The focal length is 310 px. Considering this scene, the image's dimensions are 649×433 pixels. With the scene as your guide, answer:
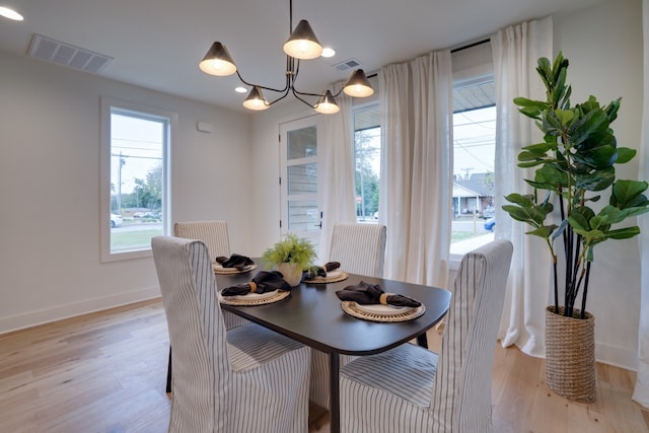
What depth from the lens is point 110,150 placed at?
359cm

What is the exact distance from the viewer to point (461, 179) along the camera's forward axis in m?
3.09

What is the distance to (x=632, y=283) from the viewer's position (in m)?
2.21

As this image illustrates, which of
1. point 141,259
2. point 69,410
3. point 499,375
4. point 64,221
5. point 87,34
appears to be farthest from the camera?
point 141,259

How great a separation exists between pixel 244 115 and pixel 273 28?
8.20 feet

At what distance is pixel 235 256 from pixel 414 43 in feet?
7.94

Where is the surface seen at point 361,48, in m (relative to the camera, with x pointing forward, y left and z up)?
(2.90, -0.34, 1.57)

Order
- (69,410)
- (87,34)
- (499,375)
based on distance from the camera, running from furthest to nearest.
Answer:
(87,34)
(499,375)
(69,410)

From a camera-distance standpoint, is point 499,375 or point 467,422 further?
point 499,375

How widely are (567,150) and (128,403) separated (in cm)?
310

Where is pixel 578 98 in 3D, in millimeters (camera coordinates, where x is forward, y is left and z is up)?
(2410, -1964, 909)

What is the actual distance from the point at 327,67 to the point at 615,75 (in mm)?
2380

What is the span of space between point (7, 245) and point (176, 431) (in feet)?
9.37

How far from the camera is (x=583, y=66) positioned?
2.38 m

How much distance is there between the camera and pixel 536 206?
84.5 inches

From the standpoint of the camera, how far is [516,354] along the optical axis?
8.13 ft

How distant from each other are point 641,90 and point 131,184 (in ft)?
16.1

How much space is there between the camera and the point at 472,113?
302 centimetres

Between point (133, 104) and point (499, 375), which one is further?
point (133, 104)

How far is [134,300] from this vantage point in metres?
3.78

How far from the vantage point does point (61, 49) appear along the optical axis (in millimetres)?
2836

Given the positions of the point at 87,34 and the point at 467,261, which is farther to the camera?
the point at 87,34

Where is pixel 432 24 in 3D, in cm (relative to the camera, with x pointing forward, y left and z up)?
(253, -88, 156)
